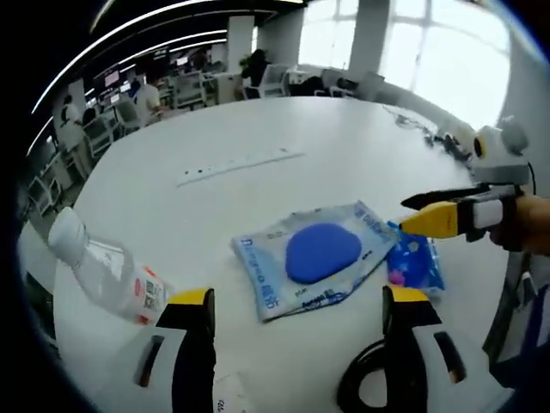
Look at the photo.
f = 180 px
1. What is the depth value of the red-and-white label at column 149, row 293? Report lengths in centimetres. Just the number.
10.2
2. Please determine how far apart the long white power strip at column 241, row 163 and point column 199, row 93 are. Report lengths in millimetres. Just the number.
2765
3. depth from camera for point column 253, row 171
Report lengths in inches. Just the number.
14.0
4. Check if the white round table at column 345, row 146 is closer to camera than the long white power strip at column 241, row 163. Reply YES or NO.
NO.
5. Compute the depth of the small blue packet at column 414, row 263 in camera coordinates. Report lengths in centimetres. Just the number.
21.5
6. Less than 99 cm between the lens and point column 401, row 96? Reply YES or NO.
NO.
